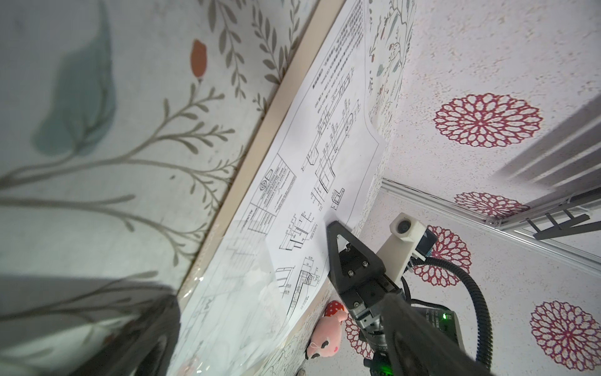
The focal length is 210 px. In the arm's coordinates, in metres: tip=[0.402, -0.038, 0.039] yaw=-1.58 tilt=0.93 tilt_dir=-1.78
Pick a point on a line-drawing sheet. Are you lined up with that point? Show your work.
Line-drawing sheet: at (310, 187)
Where the gripper would land if lowered vertically: (220, 258)
Error right in the image ≈ 0.097 m
Error up in the image ≈ -0.012 m, ignoring height (the point only appears above the landing spot because of the viewpoint)
Image right, in the arm's axes = (cos(yaw), sin(yaw)) = (cos(-1.58), sin(-1.58)) = (-0.009, -1.000)
Image up, in the arm's axes = (-sin(yaw), cos(yaw)) = (1.000, -0.009)
Move = error right * image right + error up * image up = 0.097 * (-0.009, -1.000) + (-0.012) * (1.000, -0.009) = (-0.013, -0.097) m
Goal = tip + move = (0.402, -0.038) + (-0.013, -0.097) = (0.389, -0.135) m
Length of the move = sqrt((-0.013)^2 + (-0.097)^2) = 0.098 m
Lined up (within 0.02 m)? 0.098 >= 0.02, so no
